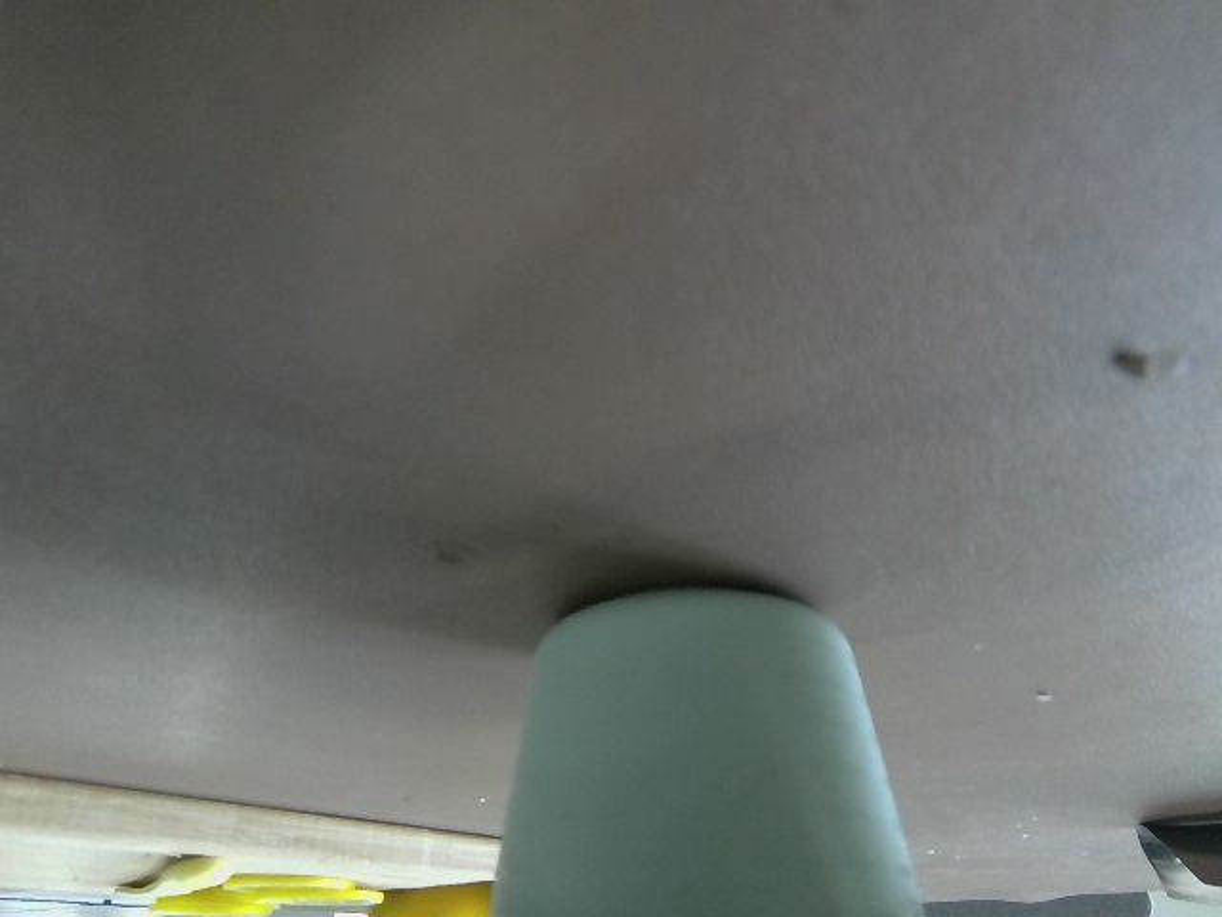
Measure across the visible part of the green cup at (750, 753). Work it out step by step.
Physical span: about 5.4 cm
Opposite edges: (522, 753), (879, 753)
Apparent span = 879 - 522 = 357 px
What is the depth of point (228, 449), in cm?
10.9
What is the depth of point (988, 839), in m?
0.424
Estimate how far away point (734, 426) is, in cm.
10.4
